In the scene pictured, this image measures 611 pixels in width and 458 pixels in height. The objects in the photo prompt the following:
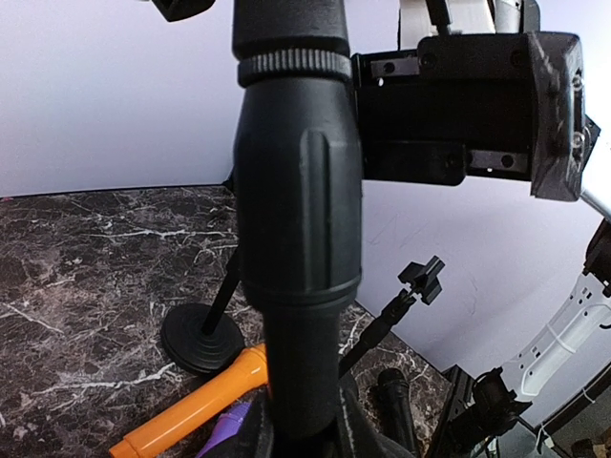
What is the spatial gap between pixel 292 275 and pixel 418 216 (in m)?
0.646

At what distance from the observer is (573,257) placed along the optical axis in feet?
1.565

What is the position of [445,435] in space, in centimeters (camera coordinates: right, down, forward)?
(23.7, 32.9, 41.8)

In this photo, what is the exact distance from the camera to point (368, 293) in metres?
0.728

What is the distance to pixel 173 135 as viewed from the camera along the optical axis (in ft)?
2.097

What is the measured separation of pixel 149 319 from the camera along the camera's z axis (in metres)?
0.382

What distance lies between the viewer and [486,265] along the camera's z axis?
0.578m

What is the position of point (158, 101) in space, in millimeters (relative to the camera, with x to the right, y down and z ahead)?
(-268, -248, 559)

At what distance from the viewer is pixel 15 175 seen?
1.323ft

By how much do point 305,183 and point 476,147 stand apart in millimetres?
119

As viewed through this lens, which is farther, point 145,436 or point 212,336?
point 212,336

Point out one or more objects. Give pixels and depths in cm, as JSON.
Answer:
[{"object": "ribbed collar", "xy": [294, 66], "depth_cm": 5.1}]

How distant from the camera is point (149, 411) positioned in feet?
0.923

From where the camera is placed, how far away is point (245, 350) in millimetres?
375

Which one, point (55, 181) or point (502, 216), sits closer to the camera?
point (55, 181)

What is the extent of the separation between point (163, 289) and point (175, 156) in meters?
0.355

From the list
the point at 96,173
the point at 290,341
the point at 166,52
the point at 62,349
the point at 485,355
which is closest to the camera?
the point at 290,341

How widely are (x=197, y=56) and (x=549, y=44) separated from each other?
622 mm
